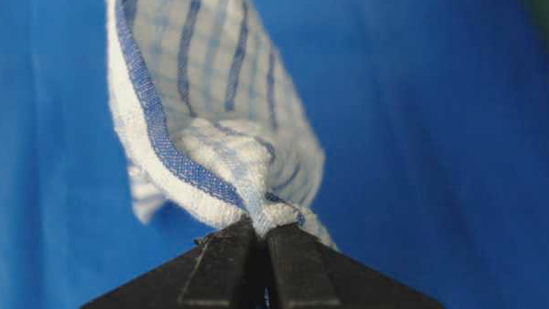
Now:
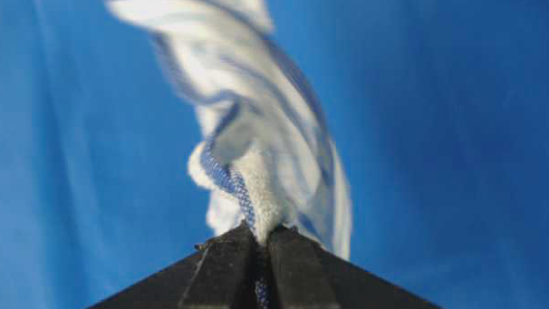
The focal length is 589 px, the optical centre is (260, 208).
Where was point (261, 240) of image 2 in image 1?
moved
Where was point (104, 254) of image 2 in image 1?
[69, 308]
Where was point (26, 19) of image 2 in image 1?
[24, 85]
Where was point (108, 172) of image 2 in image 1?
[82, 230]
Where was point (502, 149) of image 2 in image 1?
[458, 235]
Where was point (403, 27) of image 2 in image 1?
[371, 120]
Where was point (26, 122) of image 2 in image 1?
[10, 177]
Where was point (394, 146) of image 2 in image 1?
[358, 226]
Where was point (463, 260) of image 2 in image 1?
out of view
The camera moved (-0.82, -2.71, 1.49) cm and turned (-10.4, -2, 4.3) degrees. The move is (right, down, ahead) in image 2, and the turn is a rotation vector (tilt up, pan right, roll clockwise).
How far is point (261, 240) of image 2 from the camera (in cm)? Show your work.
Same point in image 1: it moved, so can't triangulate
Depth ≈ 13.6 cm
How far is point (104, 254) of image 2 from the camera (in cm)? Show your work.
Same point in image 1: (69, 308)
Lens distortion: small
Corrected for the turn = (69, 308) rotated by (10.4, 2, -4.3) degrees = (98, 213)
Shift in y = 213 − 254 = -41 px
Pixels from centre = 213 − 208 = 5 px
Depth = (focal length × move down − pixels from centre × move ahead) / shift = (589 × (-2.71) − 5 × 1.49) / (-41) = (-1596.19 − 7.45) / (-41) = -1603.64 / (-41) = 39.1 cm
